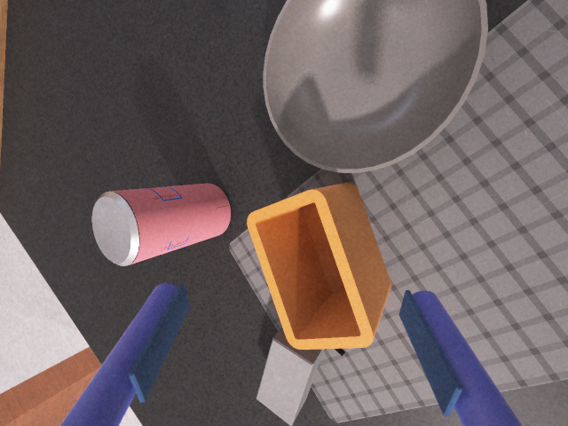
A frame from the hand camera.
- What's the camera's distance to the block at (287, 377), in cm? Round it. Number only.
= 26
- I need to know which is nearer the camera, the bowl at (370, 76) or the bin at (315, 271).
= bowl
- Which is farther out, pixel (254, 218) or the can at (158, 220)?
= can at (158, 220)
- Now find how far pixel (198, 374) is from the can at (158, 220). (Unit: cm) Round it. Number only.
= 29
